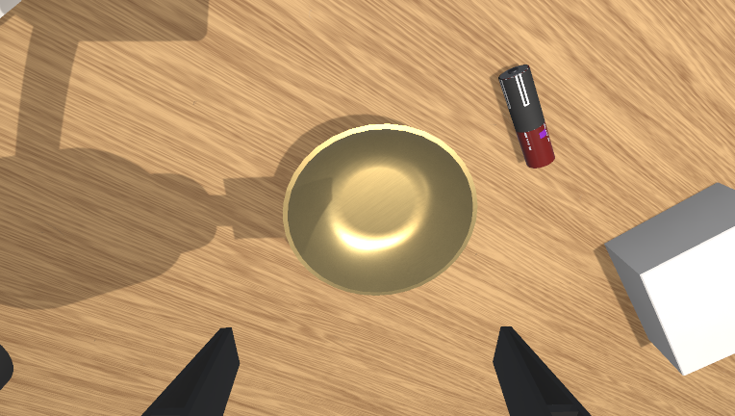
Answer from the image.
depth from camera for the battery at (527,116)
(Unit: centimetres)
about 22.2 cm
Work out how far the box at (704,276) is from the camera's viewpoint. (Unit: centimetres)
about 26.0 cm
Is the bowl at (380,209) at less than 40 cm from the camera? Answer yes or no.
yes
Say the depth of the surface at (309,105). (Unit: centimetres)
about 22.9 cm
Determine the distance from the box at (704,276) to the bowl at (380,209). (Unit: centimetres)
about 24.0 cm
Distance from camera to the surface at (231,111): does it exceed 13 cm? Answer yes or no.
yes
